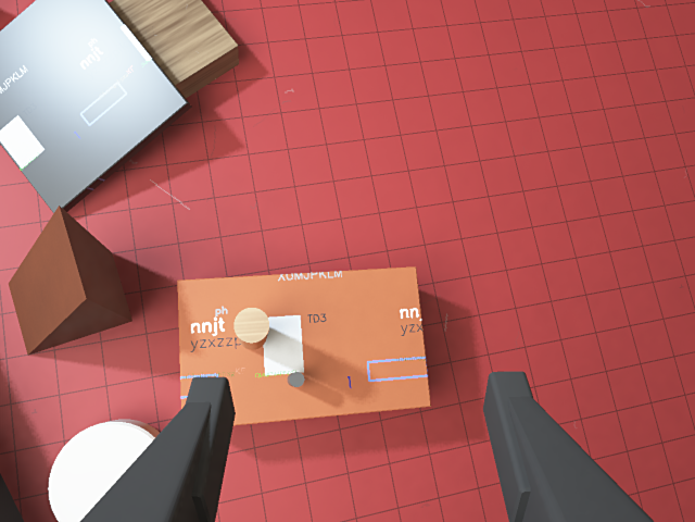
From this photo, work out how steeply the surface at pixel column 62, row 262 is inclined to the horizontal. 59°
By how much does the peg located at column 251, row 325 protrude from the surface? 5 centimeters
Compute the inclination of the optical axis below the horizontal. 76°
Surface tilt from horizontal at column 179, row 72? 0°
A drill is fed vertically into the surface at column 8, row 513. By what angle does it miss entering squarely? 90°
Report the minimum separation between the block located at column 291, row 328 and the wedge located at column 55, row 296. 3 centimeters
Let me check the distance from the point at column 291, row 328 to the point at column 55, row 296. 11 centimeters
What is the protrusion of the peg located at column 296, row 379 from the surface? 2 centimeters
